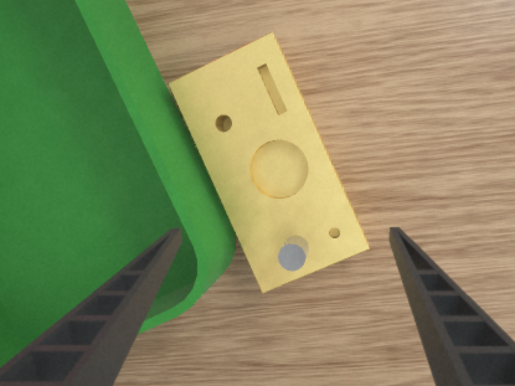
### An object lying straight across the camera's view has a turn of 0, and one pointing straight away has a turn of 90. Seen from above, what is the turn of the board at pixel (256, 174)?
65 deg.

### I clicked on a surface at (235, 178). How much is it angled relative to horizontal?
0 deg.

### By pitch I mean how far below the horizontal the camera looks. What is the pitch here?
78 deg.

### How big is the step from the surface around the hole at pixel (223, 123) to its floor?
1.6 cm.

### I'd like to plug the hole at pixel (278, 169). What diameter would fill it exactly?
3.1 cm.

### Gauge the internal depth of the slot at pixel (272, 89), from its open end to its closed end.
0.6 cm.

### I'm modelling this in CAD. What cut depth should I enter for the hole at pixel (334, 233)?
0.5 cm.

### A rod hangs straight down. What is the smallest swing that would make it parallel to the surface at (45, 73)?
90 deg.

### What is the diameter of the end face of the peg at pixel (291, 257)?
1.3 cm.

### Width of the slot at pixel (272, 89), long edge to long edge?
0.5 cm.

